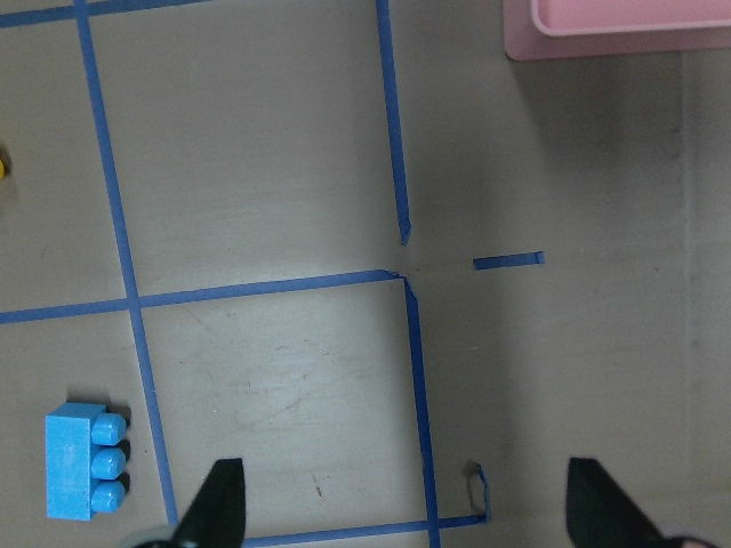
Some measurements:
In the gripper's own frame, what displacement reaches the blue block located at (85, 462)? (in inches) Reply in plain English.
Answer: Using the gripper's own axes, the move from the fingertips to the blue block located at (85, 462) is 10.1in left, 5.3in down and 10.8in forward.
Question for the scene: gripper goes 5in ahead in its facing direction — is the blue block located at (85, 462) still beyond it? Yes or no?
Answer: Yes.
